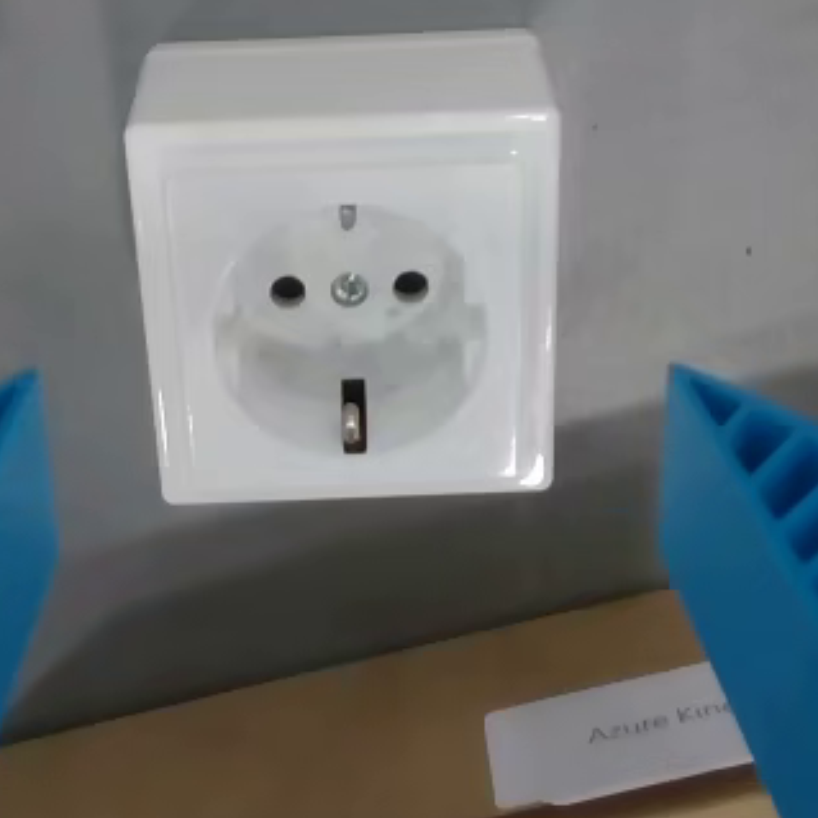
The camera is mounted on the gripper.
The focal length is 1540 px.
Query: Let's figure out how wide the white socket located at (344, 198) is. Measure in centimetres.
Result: 5.9
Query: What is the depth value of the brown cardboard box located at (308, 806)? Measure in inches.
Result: 10.6
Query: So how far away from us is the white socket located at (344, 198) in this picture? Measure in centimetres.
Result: 21.7
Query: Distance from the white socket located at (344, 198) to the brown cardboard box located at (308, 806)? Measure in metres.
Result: 0.113
